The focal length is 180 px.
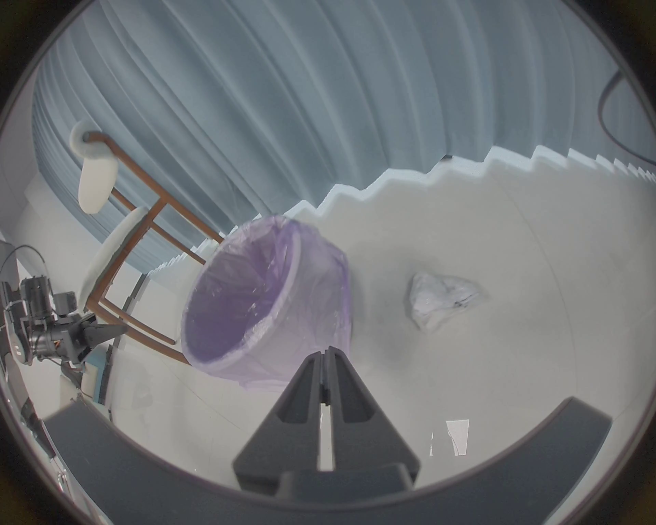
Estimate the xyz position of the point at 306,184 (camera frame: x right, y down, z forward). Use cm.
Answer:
(-6.8, -26.4, 56.2)

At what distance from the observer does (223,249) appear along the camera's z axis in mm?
287

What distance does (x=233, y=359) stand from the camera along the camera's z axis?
0.442ft

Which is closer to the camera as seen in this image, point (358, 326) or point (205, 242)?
point (358, 326)

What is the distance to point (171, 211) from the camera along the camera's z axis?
815 millimetres

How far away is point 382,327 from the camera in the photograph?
1.064 ft

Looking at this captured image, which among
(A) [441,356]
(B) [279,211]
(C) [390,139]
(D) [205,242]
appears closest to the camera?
(A) [441,356]

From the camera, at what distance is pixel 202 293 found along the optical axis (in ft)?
0.869

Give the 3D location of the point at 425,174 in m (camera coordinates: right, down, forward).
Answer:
(0.312, -0.277, 0.477)

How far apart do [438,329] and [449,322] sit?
0.023m

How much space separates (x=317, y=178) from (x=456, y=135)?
481mm

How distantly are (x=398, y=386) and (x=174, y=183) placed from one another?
1080 mm

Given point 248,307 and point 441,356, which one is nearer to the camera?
point 441,356

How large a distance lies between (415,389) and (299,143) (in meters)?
0.696

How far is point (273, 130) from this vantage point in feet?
1.397

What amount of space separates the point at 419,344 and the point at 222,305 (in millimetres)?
362

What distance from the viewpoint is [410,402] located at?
0.226m

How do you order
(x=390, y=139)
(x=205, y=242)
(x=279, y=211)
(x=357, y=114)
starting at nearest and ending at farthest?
(x=357, y=114)
(x=390, y=139)
(x=279, y=211)
(x=205, y=242)

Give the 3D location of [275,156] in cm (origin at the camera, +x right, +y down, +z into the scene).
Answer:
(-18.6, -38.5, 56.7)

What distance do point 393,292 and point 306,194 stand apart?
43.5 cm

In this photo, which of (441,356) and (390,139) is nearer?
(441,356)

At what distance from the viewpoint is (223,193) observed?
68.9 cm

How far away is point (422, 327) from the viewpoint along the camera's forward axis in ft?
0.858
